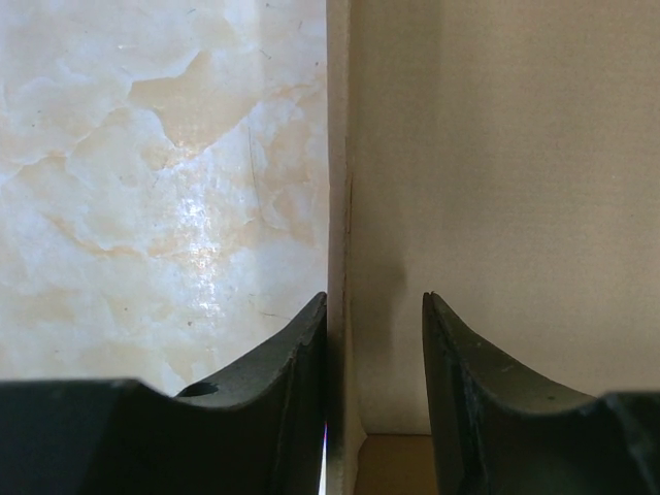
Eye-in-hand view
**Tell me how far it is between the plain brown corrugated cardboard box @ (573,206) and the spot at pixel (251,142). Roughly is fine. Write numbers in words.**
Five inches.

**Checking: how far is the plain brown corrugated cardboard box @ (573,206) from my camera right now? Roughly is fine. Write numbers in words.**
Six inches.

**how far away is the spot at pixel (311,255) from the camera in this shot
Roughly is fine. Write numbers in words.**
Seven inches.

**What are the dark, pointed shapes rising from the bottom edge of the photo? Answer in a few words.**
The gripper's fingers

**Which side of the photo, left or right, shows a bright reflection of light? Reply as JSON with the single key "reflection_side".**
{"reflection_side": "left"}

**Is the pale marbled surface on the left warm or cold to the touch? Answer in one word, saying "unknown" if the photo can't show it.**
Unknown

